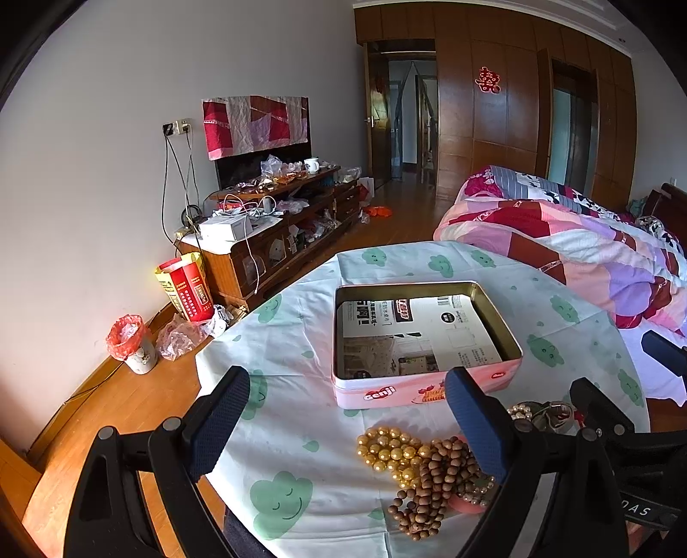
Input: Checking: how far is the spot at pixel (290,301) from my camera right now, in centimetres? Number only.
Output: 38.2
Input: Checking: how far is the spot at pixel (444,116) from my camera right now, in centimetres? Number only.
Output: 240.4
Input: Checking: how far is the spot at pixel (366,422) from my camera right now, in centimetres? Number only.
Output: 23.6
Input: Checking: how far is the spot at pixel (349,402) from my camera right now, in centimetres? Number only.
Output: 24.1
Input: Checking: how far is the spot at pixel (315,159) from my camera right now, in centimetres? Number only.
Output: 153.5
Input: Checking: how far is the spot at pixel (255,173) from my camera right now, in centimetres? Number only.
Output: 146.5
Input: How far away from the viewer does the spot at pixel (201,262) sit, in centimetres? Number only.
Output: 118.1
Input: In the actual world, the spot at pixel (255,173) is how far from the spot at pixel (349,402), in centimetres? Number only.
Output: 161.1
